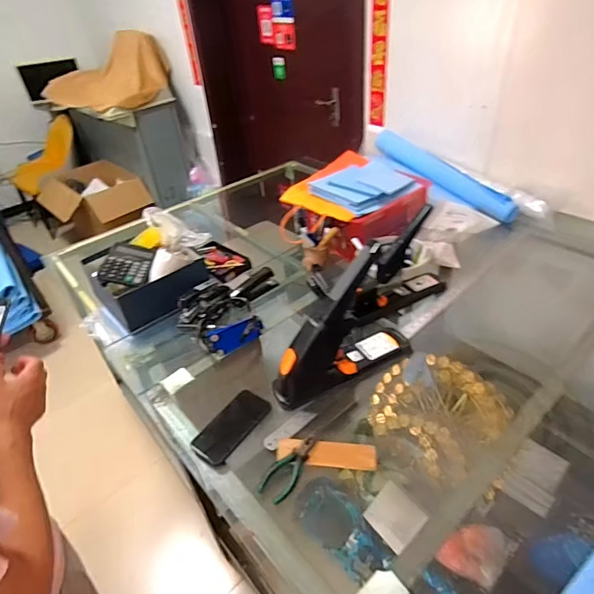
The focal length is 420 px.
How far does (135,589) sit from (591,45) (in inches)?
91.52

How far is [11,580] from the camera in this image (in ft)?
1.55

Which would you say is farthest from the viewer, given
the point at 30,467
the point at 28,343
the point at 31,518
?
the point at 28,343

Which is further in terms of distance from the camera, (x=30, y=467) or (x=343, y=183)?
(x=343, y=183)

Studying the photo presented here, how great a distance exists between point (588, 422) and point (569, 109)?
1.14 meters

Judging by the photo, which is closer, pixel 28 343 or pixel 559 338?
pixel 559 338

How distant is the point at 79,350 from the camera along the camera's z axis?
259.9cm

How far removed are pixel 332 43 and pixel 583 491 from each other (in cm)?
244.0

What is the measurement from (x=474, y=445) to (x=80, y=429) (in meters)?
1.75

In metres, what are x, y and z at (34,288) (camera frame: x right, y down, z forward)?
(-1.504, -0.048, 2.428)

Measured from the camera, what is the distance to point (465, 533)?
133.9 cm

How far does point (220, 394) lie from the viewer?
1.25 metres

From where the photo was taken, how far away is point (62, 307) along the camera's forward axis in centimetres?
251.4

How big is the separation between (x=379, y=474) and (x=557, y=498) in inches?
22.74

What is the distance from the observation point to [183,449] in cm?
85.8

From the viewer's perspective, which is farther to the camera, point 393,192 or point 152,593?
point 152,593

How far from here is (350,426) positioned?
5.328 feet

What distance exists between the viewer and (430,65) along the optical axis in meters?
1.71

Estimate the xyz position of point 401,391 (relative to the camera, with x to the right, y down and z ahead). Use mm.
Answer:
(428, 387, 1735)

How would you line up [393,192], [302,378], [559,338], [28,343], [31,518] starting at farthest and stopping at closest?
[28,343], [559,338], [393,192], [302,378], [31,518]

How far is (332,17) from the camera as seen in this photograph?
7.666 ft

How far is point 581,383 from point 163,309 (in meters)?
1.63

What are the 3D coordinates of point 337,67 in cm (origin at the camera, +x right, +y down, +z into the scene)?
(23.6, -133.1, 246.0)
